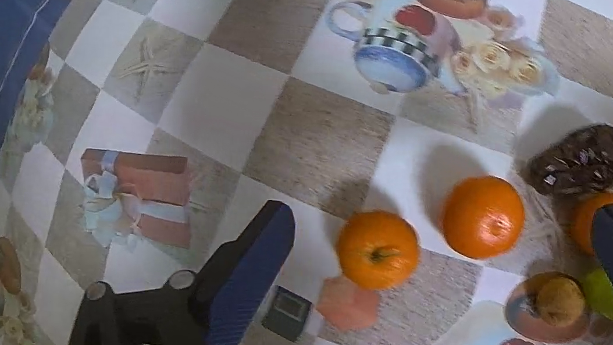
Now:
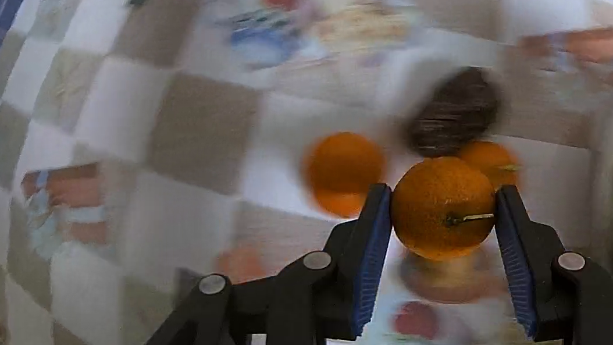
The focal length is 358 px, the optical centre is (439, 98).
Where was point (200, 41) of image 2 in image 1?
[321, 48]
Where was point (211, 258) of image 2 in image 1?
[318, 282]
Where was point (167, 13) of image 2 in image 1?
[281, 10]
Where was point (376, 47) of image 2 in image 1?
[508, 89]
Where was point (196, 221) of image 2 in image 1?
[303, 242]
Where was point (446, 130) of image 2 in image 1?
[576, 184]
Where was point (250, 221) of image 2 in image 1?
hidden
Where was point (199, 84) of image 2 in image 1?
[318, 95]
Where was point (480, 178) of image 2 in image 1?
out of view
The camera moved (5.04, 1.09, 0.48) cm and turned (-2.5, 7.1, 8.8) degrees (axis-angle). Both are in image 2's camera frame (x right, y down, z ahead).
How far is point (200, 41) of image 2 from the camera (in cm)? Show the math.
In image 1: (321, 48)
Lens distortion: too large to triangulate
Depth by eye ≈ 18.4 cm
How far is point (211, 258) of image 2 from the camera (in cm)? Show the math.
In image 1: (318, 282)
Lens distortion: too large to triangulate
Depth by eye ≈ 14.0 cm
